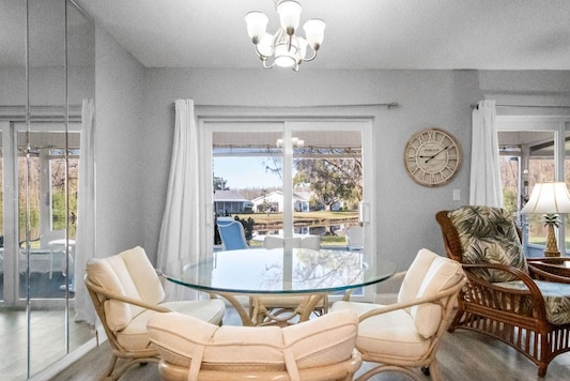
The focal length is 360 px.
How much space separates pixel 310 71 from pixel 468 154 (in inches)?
73.5

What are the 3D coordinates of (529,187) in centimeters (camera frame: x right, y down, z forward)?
(269, -3, 384)

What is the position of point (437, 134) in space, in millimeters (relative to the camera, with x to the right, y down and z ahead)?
(1603, -586, 3737)

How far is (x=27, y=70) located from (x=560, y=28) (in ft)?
12.4

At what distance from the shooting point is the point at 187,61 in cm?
367

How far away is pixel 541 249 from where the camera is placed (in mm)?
3781

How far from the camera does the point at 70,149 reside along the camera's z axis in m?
2.51

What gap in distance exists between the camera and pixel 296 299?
7.70ft

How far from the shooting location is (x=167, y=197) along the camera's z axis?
12.1 feet

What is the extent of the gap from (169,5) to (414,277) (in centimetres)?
244

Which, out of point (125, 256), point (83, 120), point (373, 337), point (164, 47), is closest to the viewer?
point (373, 337)

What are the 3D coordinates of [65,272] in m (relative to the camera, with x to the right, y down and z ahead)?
(-1.41, 0.53, 2.44)

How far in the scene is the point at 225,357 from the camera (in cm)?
78

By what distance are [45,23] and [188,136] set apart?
4.96 ft

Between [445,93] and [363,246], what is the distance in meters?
1.83

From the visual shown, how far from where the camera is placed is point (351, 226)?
3874 millimetres

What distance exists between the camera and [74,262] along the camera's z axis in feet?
8.25

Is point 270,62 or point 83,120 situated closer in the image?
point 83,120

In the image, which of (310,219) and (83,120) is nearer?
(83,120)

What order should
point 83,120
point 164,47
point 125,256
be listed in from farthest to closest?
point 164,47
point 83,120
point 125,256

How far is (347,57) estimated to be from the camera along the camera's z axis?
3485 millimetres

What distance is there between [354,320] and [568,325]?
2131mm

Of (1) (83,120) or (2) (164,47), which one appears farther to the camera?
(2) (164,47)
